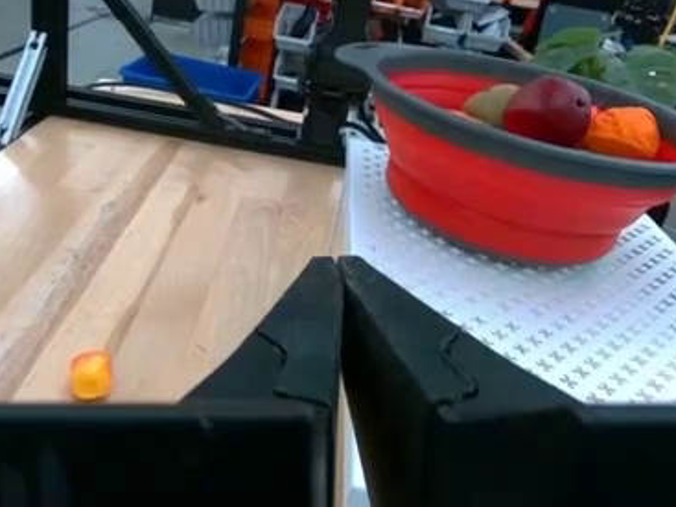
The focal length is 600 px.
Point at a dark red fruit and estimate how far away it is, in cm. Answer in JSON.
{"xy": [549, 109], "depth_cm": 32.4}
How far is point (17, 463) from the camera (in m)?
0.034
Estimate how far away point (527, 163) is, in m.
0.264
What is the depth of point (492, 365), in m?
0.064
